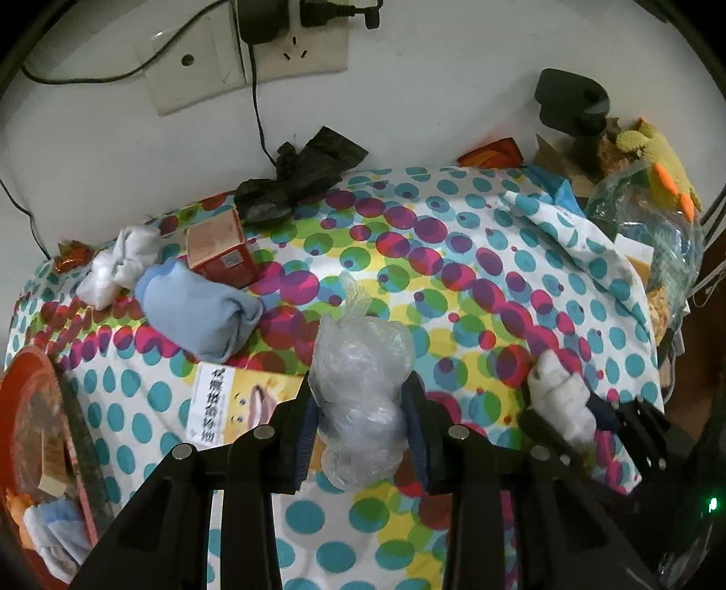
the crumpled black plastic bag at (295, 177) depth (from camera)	22.6 cm
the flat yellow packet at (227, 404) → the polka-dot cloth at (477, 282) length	19.5 cm
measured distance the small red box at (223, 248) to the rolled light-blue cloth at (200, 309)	4.7 cm
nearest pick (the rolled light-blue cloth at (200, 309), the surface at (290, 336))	The rolled light-blue cloth at (200, 309)
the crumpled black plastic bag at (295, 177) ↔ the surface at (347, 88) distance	9.7 cm
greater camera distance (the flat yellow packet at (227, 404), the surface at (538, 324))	The surface at (538, 324)
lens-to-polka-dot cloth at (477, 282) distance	20.8 cm
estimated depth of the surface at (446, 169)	27.8 cm
